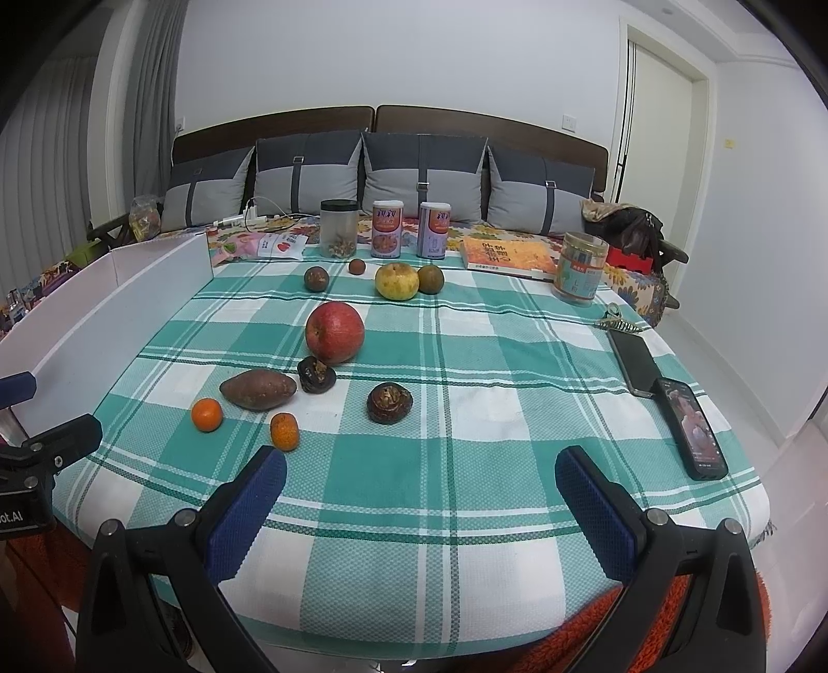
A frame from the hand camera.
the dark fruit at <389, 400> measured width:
3.9 cm
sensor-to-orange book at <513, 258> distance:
65.3 cm
